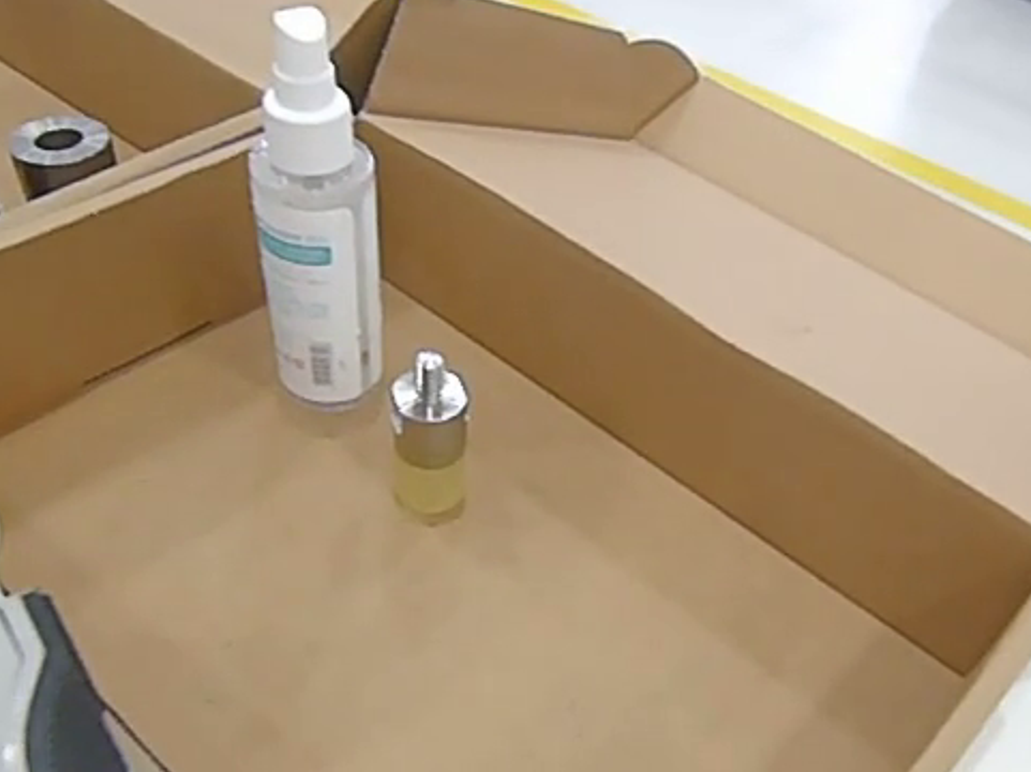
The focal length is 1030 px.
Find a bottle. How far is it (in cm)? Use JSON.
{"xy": [316, 181], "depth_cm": 32.8}
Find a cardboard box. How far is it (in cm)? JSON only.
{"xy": [564, 770], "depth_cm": 31.4}
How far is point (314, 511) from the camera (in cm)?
36.6
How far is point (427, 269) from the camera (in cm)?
43.7
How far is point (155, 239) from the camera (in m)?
0.376
